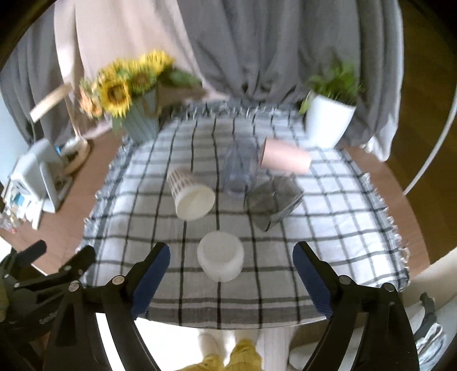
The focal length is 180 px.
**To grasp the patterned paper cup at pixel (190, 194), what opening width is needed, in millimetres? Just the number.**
64

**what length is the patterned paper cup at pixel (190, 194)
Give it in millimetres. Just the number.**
103

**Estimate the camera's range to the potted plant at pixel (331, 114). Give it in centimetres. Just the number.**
36.1

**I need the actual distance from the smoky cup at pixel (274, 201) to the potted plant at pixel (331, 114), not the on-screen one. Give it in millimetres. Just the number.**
281

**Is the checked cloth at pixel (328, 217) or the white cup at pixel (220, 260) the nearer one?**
white cup

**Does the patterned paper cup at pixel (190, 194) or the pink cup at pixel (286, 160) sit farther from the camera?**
pink cup

